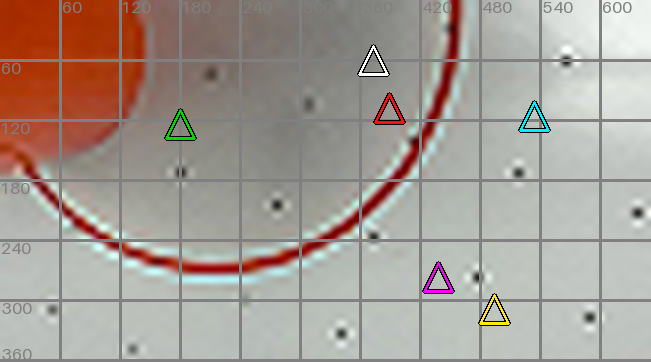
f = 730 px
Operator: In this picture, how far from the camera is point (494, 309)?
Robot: 18.2 centimeters
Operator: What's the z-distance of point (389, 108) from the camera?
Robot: 17.9 centimeters
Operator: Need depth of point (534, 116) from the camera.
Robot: 17.4 centimeters
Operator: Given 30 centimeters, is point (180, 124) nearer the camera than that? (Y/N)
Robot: Y
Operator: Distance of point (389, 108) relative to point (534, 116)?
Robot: 3.2 centimeters
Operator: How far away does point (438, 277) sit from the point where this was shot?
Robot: 18.2 centimeters
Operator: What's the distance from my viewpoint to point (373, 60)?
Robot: 17.8 centimeters
